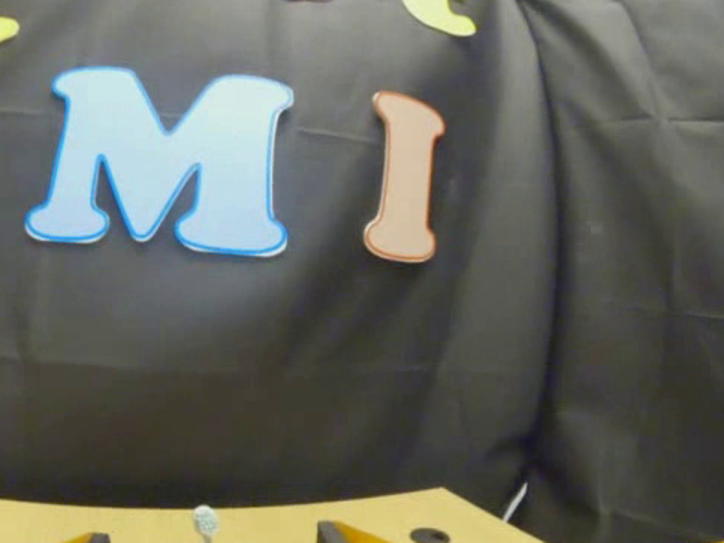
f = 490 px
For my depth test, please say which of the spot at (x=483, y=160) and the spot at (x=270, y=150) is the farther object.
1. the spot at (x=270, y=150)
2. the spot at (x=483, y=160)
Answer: 2
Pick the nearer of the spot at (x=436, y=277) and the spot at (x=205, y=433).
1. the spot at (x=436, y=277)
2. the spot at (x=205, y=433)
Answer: 2
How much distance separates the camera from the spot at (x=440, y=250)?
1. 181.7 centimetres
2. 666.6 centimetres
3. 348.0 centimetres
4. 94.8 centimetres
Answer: 4
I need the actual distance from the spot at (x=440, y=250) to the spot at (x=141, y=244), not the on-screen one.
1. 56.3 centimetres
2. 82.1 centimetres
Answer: 1
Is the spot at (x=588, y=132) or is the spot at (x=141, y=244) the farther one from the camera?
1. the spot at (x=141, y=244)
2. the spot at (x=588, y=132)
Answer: 2
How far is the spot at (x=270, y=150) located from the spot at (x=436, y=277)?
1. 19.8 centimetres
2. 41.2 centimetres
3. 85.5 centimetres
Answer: 2
